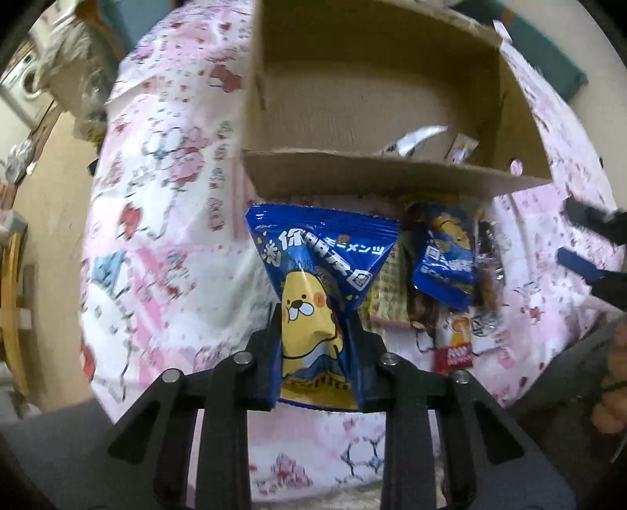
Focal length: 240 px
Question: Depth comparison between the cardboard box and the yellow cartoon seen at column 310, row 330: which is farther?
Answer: the cardboard box

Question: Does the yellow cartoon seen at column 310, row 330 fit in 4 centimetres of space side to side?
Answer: yes

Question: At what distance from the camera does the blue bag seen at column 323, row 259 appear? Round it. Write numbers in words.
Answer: eleven centimetres

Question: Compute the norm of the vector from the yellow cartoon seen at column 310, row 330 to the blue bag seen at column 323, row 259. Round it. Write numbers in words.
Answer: three centimetres

